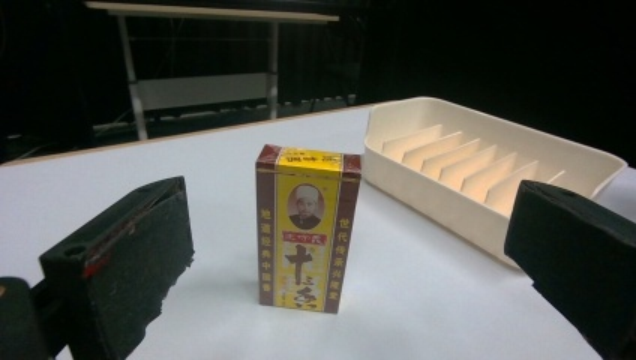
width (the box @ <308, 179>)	5.9cm
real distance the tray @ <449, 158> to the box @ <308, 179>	25.5cm
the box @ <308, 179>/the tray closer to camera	the box
